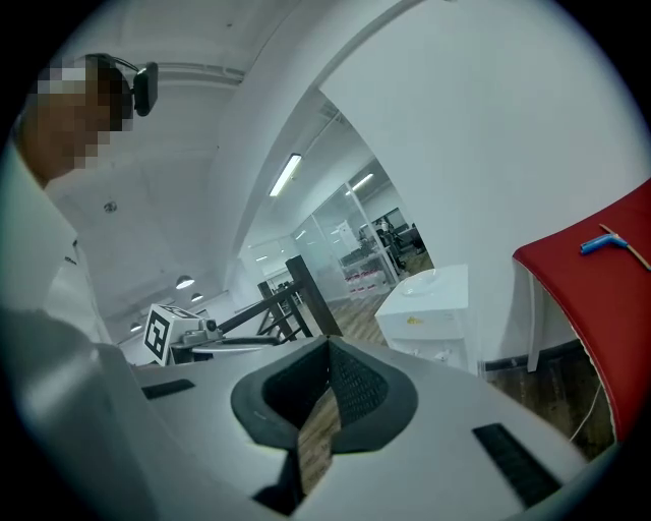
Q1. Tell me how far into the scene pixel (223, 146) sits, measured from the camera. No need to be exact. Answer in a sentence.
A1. Seen from the camera, pixel (223, 146) lies at a depth of 1.6 m.

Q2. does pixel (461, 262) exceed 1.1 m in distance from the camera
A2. no

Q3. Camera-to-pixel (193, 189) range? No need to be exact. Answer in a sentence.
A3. From the viewpoint of this photo, pixel (193, 189) is 2.1 m away.

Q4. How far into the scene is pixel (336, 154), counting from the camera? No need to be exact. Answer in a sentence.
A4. The camera is separated from pixel (336, 154) by 2.6 m.

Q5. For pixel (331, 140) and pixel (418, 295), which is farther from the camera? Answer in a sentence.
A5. In terms of distance to the camera, between pixel (331, 140) and pixel (418, 295) the larger belongs to pixel (331, 140).

